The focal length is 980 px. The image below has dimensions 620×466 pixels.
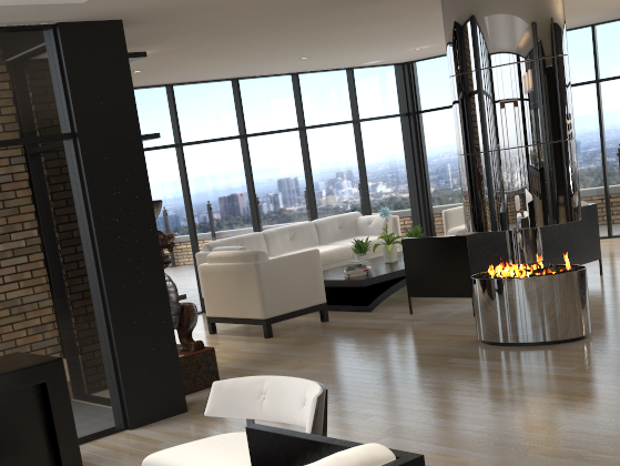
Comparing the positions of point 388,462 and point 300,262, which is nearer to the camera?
point 388,462

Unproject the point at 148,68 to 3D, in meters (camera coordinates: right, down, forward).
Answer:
(-1.59, -1.60, 9.77)

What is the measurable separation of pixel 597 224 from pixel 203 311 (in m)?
4.60

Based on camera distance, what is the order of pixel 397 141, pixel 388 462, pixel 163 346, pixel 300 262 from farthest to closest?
pixel 397 141 → pixel 300 262 → pixel 163 346 → pixel 388 462

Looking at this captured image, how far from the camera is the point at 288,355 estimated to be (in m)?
8.49

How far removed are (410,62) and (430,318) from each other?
19.5ft

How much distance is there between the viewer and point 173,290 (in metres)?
7.58

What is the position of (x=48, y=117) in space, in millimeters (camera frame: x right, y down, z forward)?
(-1710, -756, 6425)

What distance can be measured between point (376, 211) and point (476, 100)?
6.49m

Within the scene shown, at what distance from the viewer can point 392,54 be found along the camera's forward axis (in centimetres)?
1282

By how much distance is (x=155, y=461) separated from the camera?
4.30m

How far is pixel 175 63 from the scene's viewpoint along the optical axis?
9799 millimetres

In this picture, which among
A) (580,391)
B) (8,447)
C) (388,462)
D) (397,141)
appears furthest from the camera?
(397,141)

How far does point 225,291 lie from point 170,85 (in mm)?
3085

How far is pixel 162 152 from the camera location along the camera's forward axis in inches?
460

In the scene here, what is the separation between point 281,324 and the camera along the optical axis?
10.2 metres

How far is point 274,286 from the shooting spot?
9.53 meters

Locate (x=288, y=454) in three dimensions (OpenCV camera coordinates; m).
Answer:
(-0.07, 0.75, 3.27)

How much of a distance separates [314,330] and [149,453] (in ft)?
12.5

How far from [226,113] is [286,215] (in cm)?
155

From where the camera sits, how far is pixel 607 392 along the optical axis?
19.7 feet

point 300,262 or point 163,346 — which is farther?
point 300,262
